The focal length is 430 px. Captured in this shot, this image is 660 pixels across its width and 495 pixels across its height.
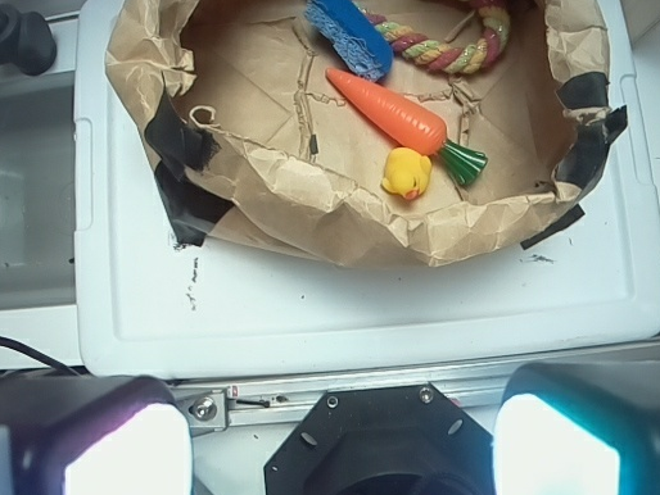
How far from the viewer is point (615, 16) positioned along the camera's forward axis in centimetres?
29.3

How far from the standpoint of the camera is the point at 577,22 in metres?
0.201

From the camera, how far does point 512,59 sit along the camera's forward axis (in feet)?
0.965

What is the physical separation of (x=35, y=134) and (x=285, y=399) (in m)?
0.279

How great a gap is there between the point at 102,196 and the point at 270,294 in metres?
0.140

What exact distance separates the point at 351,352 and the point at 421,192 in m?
0.117

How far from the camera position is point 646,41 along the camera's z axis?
29.8 centimetres

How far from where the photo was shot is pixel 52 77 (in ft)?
1.049

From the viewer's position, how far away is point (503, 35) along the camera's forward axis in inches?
10.90

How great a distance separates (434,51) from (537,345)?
0.693 feet

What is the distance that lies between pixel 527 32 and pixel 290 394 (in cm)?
29.3

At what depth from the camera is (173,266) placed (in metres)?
0.290

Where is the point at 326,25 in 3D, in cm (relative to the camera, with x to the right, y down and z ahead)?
(-0.2, -14.7, 27.7)

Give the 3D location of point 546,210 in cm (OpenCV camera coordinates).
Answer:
(10.1, -1.7, 19.5)

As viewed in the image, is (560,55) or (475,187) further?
(475,187)

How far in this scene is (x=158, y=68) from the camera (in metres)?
0.205

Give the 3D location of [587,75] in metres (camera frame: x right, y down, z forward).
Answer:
(0.123, -0.082, 0.195)

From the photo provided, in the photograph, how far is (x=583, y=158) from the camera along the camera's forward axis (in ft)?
0.619

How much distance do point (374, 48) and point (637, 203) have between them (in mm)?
214

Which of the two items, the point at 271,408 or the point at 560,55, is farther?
the point at 271,408

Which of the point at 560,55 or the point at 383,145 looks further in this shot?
the point at 383,145
